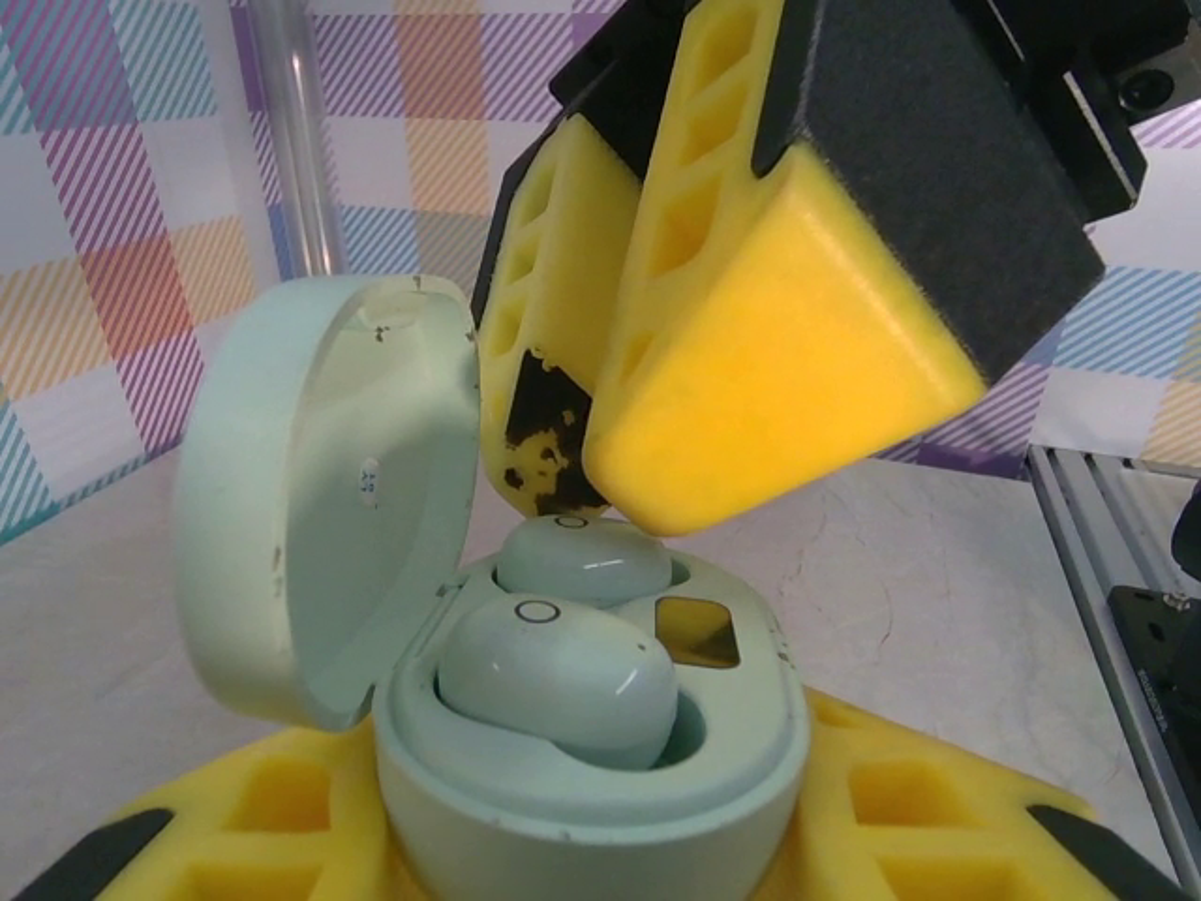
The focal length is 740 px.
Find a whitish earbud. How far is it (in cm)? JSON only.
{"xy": [560, 671], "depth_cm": 5.8}
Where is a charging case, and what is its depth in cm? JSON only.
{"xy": [327, 483], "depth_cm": 6.9}
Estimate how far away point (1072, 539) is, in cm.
53.1
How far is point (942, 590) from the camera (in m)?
0.48
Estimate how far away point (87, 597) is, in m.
0.46
